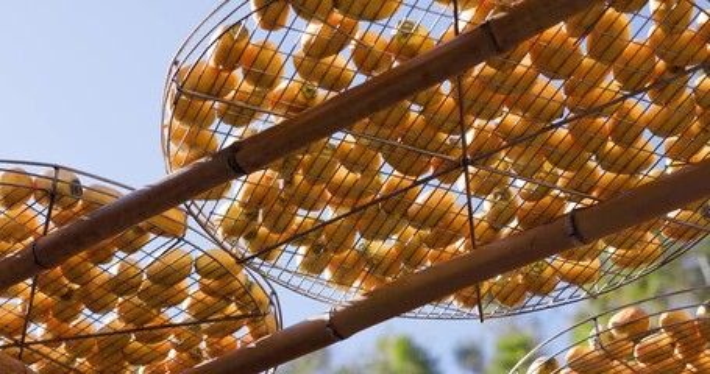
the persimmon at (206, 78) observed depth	6 ft.
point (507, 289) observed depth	7 ft.
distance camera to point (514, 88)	6 ft.
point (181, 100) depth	6 ft.
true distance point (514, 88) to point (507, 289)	1 ft.
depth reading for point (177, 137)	6 ft.
